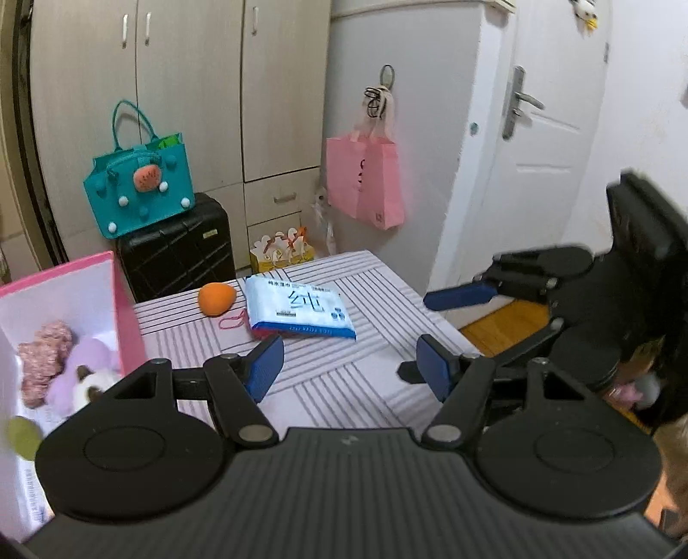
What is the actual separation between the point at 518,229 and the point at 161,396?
4.116 feet

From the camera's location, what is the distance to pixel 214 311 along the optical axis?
14.19 inches

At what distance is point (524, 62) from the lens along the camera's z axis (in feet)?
2.159

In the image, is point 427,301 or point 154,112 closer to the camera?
point 427,301

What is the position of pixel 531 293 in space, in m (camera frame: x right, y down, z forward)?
(0.123, 0.018, 0.188)

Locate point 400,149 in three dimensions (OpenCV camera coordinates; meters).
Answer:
(0.160, -0.344, 0.903)

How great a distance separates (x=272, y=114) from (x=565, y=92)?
1.052 meters

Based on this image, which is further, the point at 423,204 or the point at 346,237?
the point at 346,237

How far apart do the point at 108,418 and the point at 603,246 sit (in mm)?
1733

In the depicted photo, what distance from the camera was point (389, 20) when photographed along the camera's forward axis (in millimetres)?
771

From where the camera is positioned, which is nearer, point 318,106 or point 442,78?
point 442,78

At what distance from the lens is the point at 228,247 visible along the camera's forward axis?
948mm

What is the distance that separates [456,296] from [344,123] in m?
1.038

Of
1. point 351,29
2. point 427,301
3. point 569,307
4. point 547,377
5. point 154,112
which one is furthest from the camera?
point 351,29

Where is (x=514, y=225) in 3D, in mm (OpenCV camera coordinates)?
(608, -144, 1052)

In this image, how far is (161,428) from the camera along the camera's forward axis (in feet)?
0.175

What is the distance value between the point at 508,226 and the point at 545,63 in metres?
0.590

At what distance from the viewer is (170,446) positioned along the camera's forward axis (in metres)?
0.048

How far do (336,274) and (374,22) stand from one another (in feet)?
2.891

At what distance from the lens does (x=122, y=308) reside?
25.4 centimetres

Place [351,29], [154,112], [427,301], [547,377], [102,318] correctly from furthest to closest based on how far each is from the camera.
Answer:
[351,29] → [154,112] → [102,318] → [427,301] → [547,377]

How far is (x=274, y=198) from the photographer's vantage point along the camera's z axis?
1.229 metres

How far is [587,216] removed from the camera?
1231 mm
